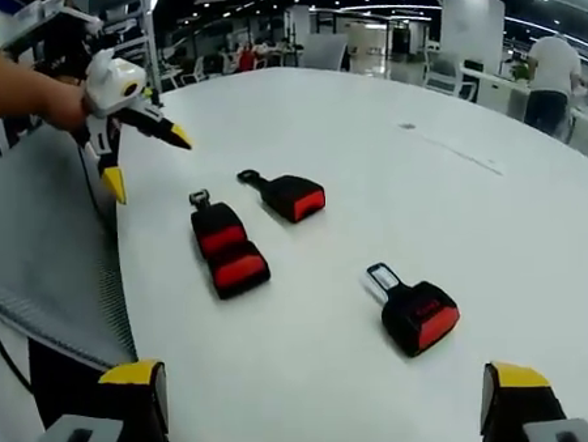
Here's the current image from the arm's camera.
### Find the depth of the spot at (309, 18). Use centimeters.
The depth is 353.6 centimeters.

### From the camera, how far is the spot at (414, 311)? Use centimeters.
The camera is 18.7 centimeters from the spot at (414, 311).

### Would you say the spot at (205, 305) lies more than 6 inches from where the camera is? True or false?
true

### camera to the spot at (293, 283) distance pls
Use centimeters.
It's about 25.4 centimeters away.

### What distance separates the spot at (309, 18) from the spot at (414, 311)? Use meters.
About 4.693 meters, straight-line.

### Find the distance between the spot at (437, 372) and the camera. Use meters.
Close to 0.166 meters.

